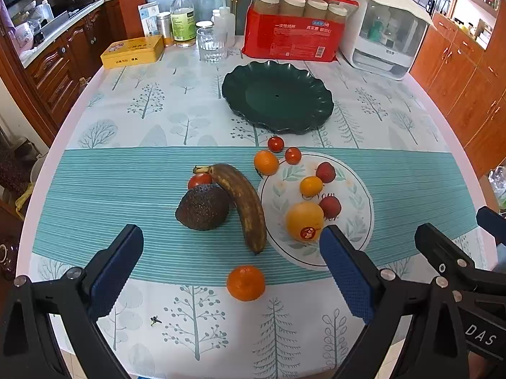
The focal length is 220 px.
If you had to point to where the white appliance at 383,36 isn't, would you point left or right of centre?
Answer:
left
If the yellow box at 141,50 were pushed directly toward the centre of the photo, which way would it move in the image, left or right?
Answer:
right
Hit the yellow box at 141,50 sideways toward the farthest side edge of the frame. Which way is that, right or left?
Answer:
right
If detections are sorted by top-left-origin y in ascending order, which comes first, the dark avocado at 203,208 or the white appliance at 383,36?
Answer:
the white appliance
